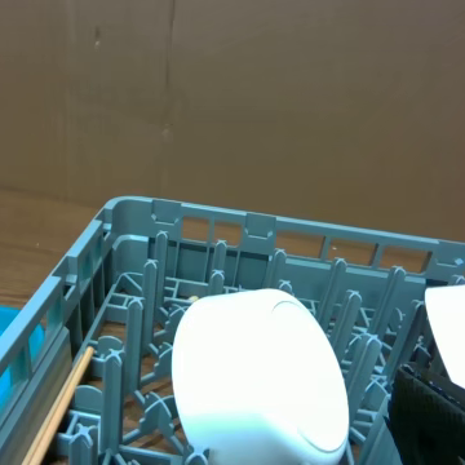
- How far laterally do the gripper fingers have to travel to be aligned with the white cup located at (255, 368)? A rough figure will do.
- Right by 3 centimeters.
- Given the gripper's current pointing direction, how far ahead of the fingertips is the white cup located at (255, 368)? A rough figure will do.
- About 8 centimeters.
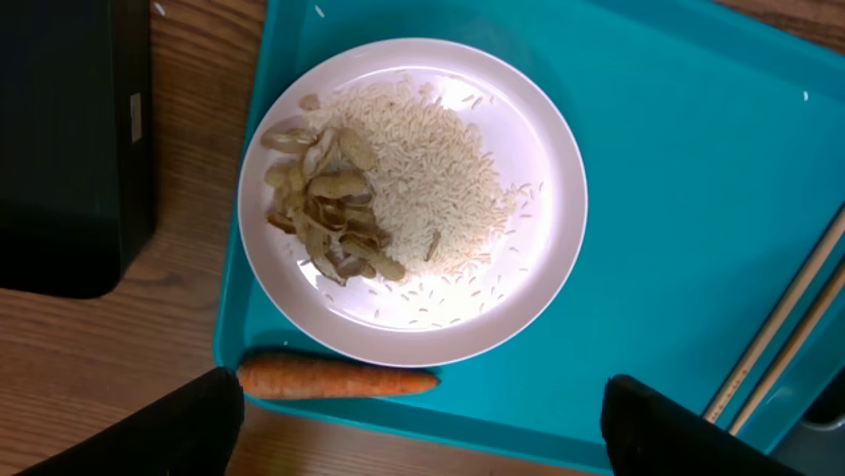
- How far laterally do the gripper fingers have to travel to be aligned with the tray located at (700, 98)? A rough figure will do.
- Right by 15 centimeters.
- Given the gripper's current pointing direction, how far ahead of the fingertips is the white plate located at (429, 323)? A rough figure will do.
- About 15 centimeters.
